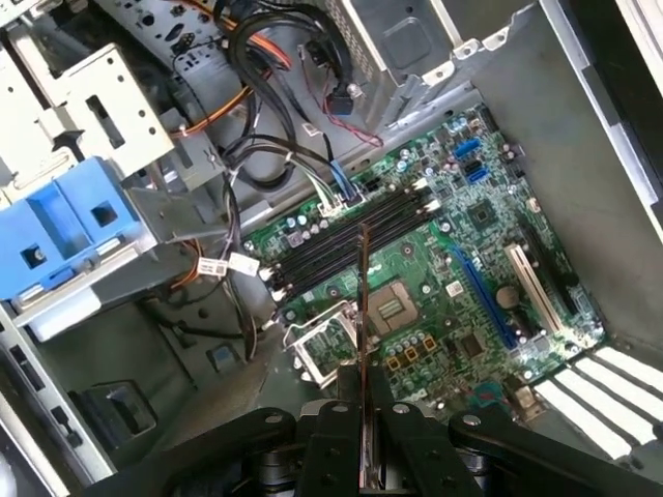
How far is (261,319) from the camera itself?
0.369 metres

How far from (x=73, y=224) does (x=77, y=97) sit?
0.210ft

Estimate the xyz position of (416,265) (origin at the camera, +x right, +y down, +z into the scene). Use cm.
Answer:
(7.4, 1.1, 36.0)

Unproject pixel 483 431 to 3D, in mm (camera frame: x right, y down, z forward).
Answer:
(39, 46, 105)

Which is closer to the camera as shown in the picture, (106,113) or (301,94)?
(106,113)

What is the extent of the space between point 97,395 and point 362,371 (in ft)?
0.534

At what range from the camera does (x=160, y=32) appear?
282 mm

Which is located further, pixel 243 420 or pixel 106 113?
pixel 106 113

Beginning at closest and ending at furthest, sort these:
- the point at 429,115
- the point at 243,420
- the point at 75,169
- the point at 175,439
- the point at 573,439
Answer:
the point at 243,420, the point at 75,169, the point at 175,439, the point at 573,439, the point at 429,115

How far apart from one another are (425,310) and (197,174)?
222mm

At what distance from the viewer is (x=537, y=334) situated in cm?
36.8

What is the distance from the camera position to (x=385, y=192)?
352 millimetres

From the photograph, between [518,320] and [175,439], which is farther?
[518,320]

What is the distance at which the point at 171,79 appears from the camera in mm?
313

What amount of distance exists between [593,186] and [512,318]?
0.135m

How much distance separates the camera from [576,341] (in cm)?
36.9

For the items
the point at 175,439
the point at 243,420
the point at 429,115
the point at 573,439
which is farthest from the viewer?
the point at 429,115

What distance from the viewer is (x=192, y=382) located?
0.378 m

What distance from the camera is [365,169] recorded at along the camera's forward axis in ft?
1.153

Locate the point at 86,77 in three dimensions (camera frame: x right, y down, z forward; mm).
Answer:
(-124, -89, 204)

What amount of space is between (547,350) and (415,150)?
8.51 inches

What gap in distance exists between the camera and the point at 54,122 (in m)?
0.202

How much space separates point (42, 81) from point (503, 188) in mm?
332
